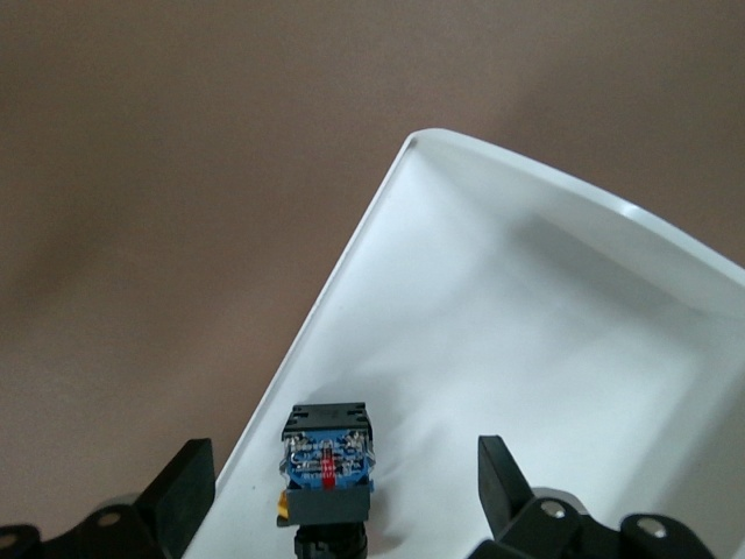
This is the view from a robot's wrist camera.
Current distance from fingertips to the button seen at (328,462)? around 2 centimeters
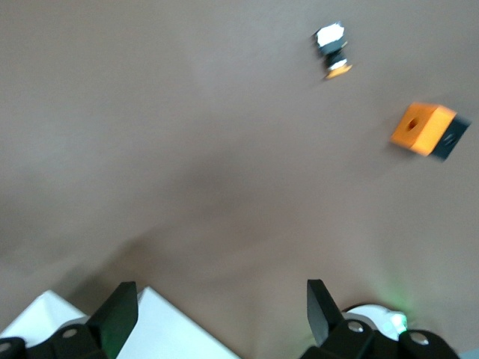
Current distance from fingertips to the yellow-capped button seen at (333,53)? around 43 centimeters
